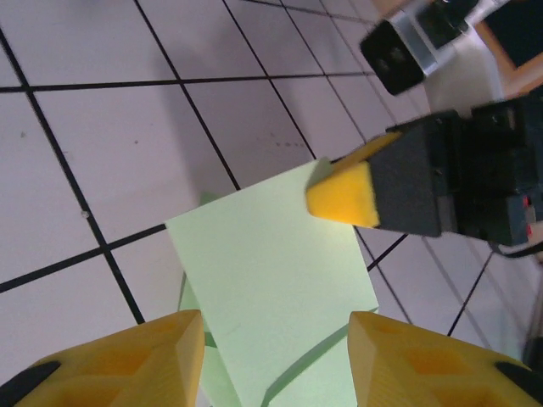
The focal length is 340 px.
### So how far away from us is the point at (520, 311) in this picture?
44.2 cm

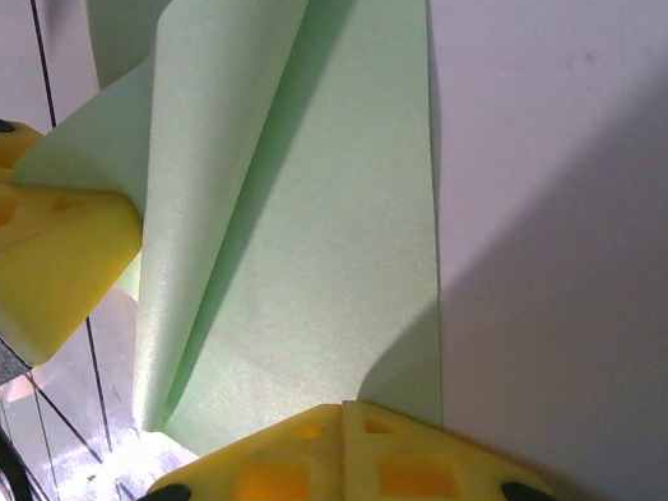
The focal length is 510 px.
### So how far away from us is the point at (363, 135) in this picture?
7.6 cm

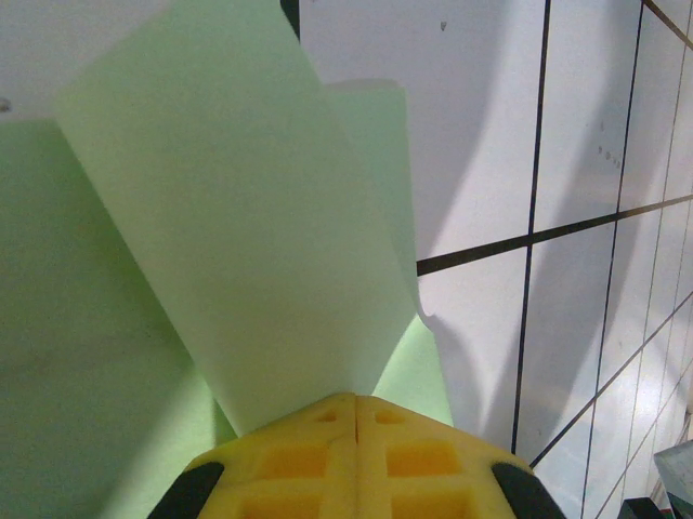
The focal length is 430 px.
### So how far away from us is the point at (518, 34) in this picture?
12.3 cm

